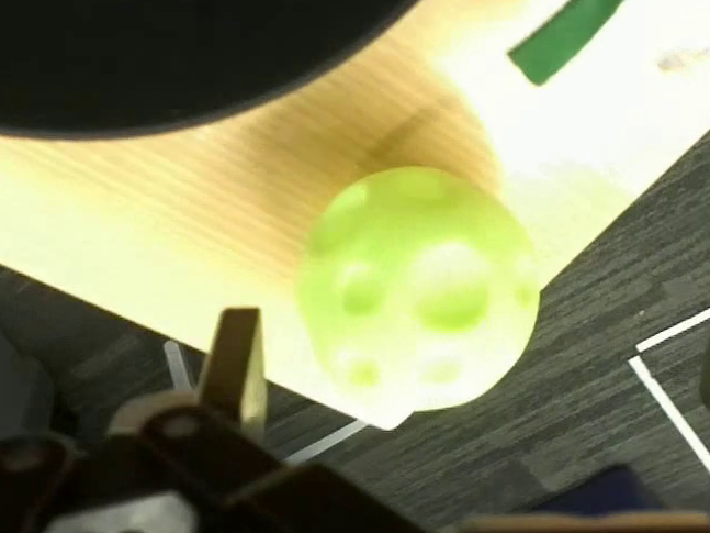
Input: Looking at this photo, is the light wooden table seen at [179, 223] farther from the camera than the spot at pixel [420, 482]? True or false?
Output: false
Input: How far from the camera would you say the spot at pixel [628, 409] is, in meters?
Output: 1.527
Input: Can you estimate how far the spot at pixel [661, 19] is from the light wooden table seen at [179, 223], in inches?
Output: 7.3
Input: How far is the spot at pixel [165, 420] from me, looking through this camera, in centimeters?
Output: 11.1
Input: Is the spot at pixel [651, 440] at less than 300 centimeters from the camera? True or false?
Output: true
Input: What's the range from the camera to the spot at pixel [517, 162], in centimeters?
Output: 27.4
